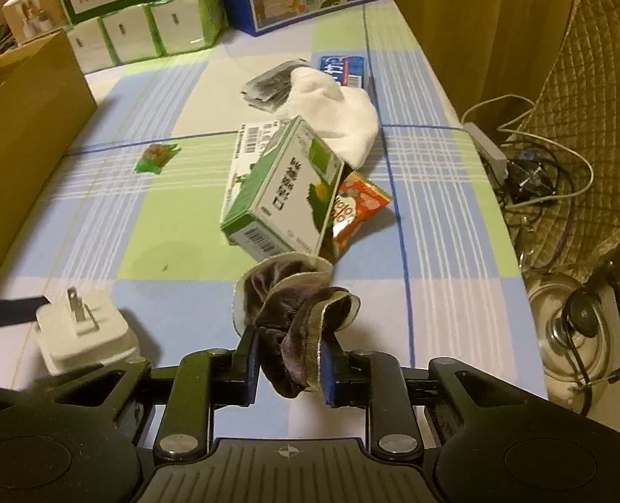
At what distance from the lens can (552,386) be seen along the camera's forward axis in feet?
1.129

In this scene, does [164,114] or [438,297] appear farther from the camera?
[164,114]

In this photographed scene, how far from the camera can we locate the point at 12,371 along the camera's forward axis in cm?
22.3

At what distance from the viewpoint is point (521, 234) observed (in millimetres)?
471

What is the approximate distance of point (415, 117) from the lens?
36.3cm

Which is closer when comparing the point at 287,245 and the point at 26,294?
the point at 287,245

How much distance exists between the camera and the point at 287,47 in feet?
1.544

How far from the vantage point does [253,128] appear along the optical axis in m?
0.331

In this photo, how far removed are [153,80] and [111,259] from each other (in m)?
0.304

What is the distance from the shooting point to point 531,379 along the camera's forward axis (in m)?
0.206

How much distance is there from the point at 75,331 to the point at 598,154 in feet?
2.648

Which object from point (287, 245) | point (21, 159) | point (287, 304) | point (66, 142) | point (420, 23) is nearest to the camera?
point (287, 304)

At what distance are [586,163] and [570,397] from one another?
485mm

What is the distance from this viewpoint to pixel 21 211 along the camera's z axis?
0.313 m

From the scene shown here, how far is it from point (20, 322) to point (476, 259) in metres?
0.326

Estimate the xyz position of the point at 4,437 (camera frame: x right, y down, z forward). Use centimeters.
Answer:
(-5.4, 3.4, 4.3)

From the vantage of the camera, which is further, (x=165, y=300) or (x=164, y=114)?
(x=164, y=114)

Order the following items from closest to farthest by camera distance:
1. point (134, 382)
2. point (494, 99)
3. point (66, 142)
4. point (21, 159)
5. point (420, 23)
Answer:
point (134, 382)
point (21, 159)
point (66, 142)
point (420, 23)
point (494, 99)

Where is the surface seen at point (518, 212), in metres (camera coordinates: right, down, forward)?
(0.436, -0.079, 0.692)

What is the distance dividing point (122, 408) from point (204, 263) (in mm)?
217

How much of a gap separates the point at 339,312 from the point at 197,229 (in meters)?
0.195

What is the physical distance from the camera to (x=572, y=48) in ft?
1.785

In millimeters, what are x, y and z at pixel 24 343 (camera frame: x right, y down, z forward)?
(-237, 78, 238)
